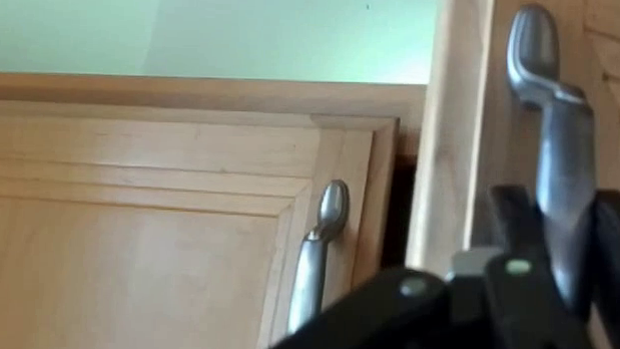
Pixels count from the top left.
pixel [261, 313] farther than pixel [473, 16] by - 18.4 cm
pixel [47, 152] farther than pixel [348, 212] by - 7.5 cm
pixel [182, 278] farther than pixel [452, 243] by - 22.2 cm
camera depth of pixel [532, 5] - 19.0 cm
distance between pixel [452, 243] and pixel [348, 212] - 19.2 cm
